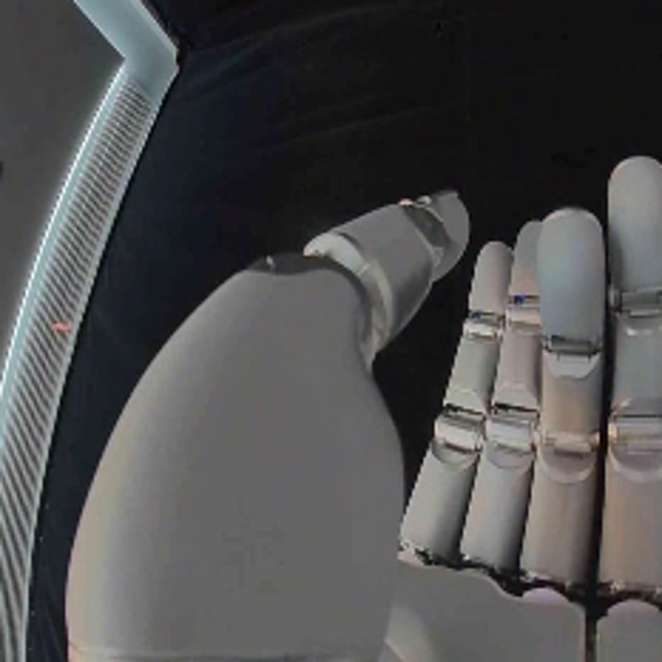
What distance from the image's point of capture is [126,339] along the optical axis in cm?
119.3

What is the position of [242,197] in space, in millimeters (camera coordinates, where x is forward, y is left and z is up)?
(1068, 255, 304)

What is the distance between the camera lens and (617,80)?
636 millimetres

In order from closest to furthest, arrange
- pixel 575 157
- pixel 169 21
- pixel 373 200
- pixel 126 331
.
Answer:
pixel 575 157, pixel 373 200, pixel 126 331, pixel 169 21

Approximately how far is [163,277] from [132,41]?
1.059m

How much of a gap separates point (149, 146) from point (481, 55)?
1.291 meters

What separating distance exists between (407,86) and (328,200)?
0.314 m

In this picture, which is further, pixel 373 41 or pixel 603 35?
pixel 373 41

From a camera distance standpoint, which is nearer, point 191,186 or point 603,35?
point 603,35

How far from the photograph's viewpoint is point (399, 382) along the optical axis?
0.715 meters

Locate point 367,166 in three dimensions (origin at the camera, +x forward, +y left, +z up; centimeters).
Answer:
(88.3, -8.3, 31.5)

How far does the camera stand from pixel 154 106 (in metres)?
1.543

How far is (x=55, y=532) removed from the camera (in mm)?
1205

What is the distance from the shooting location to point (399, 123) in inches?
34.33

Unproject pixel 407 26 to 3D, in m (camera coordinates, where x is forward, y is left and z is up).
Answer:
(0.946, -0.199, 0.690)

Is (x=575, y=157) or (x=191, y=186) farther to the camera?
(x=191, y=186)

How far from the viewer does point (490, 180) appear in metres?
0.728

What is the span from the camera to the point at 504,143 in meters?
0.732

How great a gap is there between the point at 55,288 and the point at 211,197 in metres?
0.751

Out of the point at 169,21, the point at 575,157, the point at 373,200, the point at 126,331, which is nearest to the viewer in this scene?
the point at 575,157

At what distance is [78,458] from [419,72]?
1476 mm

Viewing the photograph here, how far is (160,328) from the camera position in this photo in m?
1.107

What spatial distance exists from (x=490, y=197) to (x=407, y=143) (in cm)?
23.4
